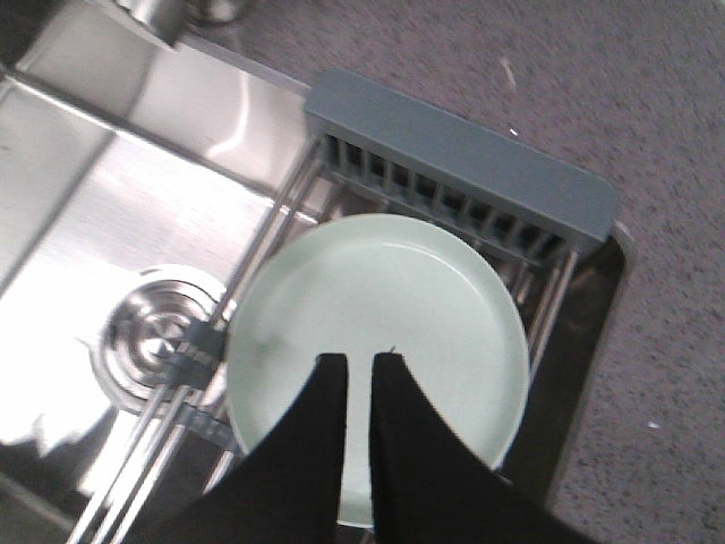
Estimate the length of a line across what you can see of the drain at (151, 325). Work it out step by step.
Physical span ≈ 13.4 cm
Edges: (104, 390), (193, 269)
Apparent span = √((193 − 104)² + (390 − 269)²) = 150 px
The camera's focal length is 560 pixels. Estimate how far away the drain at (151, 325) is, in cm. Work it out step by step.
Distance = focal length × physical span / apparent span = 560 × 13.4 / 150 = 50.0 cm
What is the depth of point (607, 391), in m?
0.300
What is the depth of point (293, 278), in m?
0.385
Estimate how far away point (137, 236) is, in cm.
55.8
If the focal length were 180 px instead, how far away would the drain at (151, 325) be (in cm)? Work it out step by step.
Distance = focal length × physical span / apparent span = 180 × 13.4 / 150 = 16.1 cm
